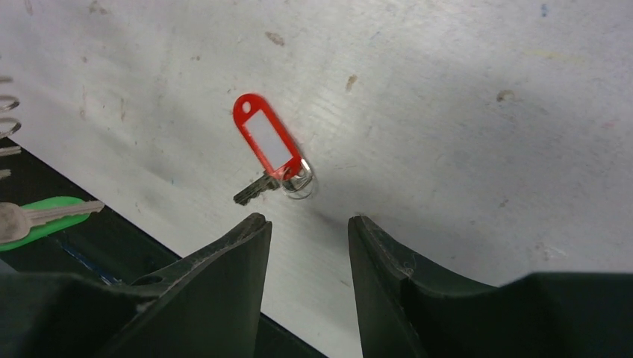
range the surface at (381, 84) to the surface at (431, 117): 3 cm
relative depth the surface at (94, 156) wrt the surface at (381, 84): 8 cm
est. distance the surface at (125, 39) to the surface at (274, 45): 10 cm
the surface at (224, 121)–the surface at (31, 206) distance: 10 cm
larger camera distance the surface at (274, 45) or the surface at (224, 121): the surface at (224, 121)
